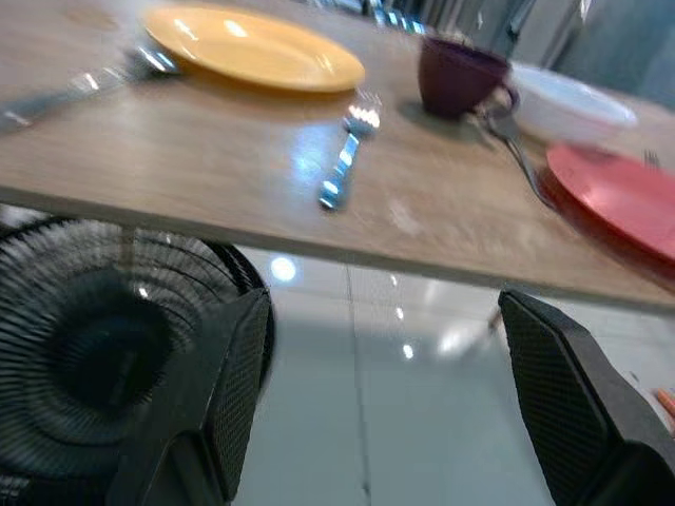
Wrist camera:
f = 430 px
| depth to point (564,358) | 76mm |
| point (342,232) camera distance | 247mm |
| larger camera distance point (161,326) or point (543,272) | point (161,326) |
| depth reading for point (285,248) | 237mm |
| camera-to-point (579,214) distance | 349mm |
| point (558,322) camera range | 85mm |
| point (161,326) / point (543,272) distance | 352mm |
